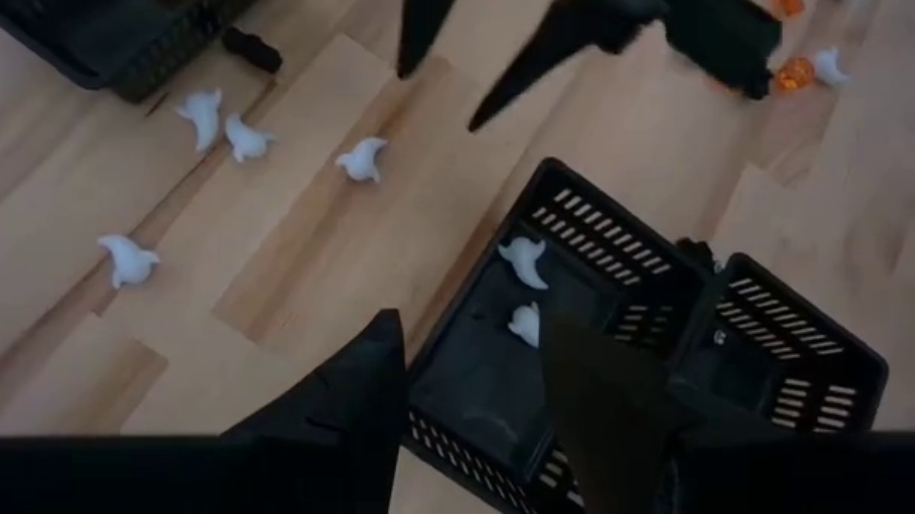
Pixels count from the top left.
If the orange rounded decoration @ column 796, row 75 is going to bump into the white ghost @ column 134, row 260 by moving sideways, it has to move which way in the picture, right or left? left
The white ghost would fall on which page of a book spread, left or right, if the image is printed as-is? left
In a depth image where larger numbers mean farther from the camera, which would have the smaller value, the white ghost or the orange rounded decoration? the white ghost
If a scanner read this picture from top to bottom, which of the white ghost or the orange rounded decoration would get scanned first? the orange rounded decoration
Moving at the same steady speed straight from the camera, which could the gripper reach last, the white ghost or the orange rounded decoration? the orange rounded decoration
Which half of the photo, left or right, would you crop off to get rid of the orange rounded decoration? right
